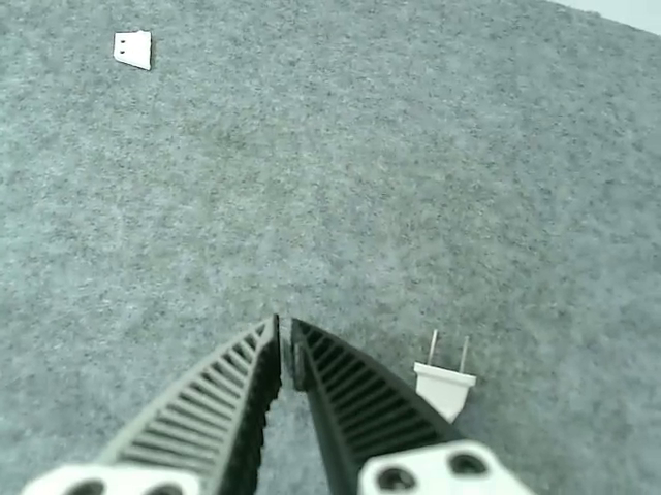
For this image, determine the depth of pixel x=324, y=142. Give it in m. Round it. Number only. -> 0.22
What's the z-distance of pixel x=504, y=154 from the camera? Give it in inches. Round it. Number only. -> 9
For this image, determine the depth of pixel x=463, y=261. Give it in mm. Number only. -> 205
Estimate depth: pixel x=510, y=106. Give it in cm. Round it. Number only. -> 24
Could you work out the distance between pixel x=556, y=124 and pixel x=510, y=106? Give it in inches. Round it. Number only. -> 1
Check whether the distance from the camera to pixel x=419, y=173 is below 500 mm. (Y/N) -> Y
